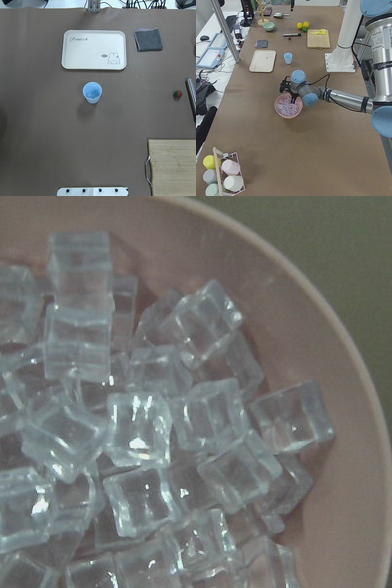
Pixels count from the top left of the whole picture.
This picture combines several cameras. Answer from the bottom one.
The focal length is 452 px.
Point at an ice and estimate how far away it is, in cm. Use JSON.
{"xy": [130, 435], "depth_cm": 18.4}
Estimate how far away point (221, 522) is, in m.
0.190
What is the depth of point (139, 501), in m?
0.187
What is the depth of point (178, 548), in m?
0.193
